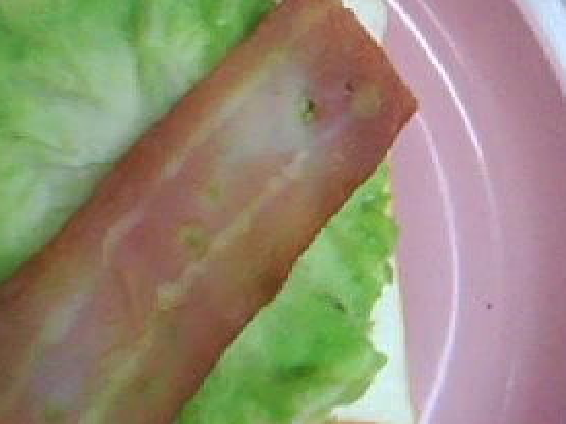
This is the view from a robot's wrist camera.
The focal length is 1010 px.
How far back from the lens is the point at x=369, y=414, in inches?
9.4 in

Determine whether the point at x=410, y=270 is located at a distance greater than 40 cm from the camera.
nope

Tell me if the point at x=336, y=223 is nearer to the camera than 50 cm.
yep

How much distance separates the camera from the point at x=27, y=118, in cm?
20.2 cm

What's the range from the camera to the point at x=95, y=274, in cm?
19.9 cm

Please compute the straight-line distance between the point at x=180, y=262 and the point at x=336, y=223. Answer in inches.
1.7 in

